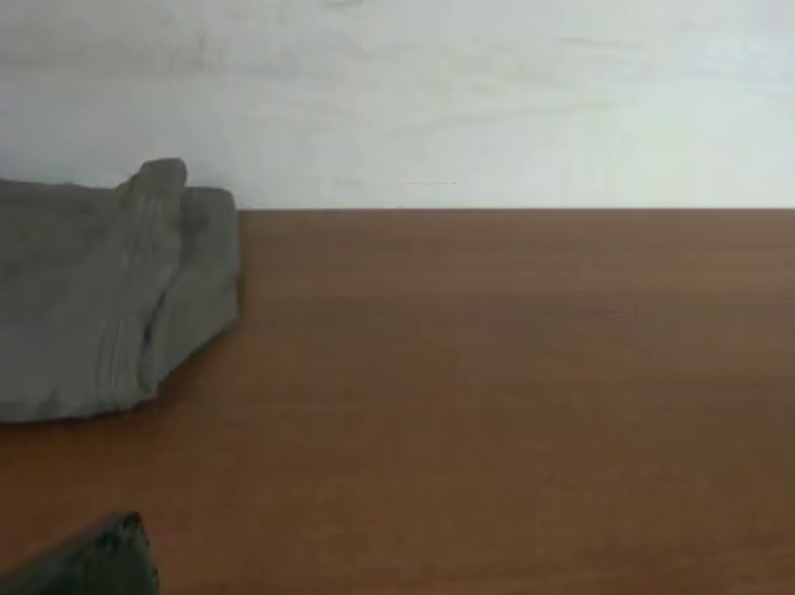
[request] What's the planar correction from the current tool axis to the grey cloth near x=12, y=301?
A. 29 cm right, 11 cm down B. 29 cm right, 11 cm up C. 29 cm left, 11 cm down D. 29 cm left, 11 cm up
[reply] C
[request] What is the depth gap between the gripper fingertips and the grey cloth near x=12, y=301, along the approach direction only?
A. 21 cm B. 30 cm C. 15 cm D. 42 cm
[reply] B
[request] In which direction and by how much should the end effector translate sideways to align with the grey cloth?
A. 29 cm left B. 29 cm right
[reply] A
